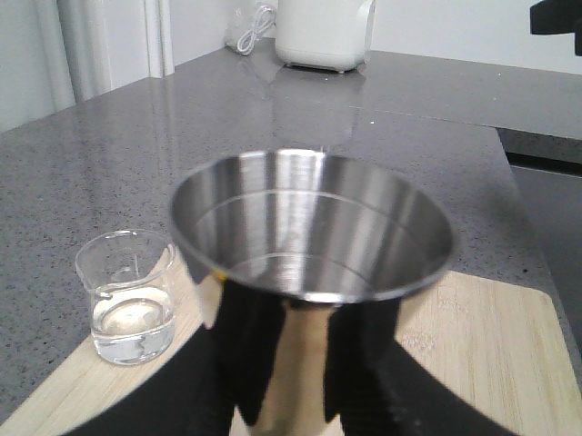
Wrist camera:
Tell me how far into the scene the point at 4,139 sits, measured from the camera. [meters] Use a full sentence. Along the camera's viewing axis, the point at 4,139 is 0.551 m out.
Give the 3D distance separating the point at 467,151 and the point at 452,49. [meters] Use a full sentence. The distance from the point at 467,151 to the point at 452,49 is 0.709 m.
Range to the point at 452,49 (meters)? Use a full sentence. Measured from the camera, the point at 452,49 is 1.227 m away.
